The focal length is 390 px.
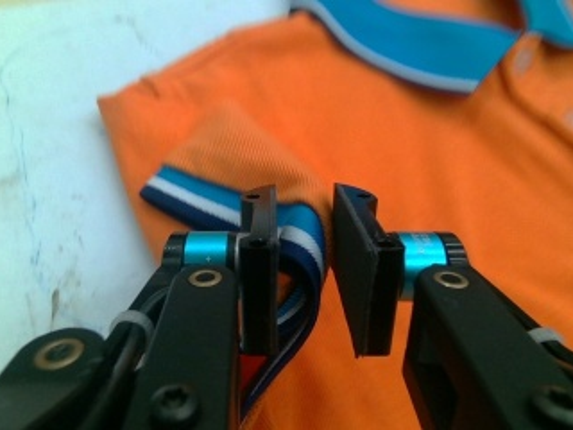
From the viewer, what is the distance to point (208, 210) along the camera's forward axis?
0.134 metres

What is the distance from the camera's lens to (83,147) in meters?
0.169

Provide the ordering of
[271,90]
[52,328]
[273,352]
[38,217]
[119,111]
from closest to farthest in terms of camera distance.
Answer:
[273,352]
[52,328]
[38,217]
[119,111]
[271,90]

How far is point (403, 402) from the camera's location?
12.8 centimetres

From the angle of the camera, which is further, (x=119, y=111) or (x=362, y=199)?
(x=119, y=111)

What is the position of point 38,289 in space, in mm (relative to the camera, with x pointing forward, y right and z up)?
(135, -89, -27)

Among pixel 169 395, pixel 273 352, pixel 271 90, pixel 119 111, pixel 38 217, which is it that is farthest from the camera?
pixel 271 90

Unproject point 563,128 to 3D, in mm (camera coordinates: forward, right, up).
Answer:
(196, 136, 43)

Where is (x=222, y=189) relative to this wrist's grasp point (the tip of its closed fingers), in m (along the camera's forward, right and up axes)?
(0.027, -0.028, 0.017)

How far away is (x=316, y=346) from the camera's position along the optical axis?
135 millimetres

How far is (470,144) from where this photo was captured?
190 millimetres

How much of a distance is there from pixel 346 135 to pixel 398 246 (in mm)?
115

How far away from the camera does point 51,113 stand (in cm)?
17.7

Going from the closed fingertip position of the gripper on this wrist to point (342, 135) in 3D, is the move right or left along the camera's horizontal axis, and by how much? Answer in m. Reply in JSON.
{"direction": "right", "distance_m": 0.022}

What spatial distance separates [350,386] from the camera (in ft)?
0.425

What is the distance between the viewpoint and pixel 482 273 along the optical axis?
0.155 m

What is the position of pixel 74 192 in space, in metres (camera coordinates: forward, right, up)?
(0.157, -0.088, 0.009)

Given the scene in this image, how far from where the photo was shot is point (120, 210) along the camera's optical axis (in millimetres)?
155

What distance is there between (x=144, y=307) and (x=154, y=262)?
0.240 ft

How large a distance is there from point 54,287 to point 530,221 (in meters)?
0.192

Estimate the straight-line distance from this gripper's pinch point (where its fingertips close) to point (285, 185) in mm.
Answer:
28

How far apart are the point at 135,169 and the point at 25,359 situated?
0.116 metres

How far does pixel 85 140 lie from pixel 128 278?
0.073 meters

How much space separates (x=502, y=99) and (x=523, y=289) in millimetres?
105

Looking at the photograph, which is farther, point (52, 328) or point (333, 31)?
point (333, 31)

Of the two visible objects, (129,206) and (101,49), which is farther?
(101,49)

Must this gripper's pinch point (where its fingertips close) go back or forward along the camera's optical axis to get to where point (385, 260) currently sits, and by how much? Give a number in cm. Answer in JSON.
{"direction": "back", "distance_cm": 3.3}
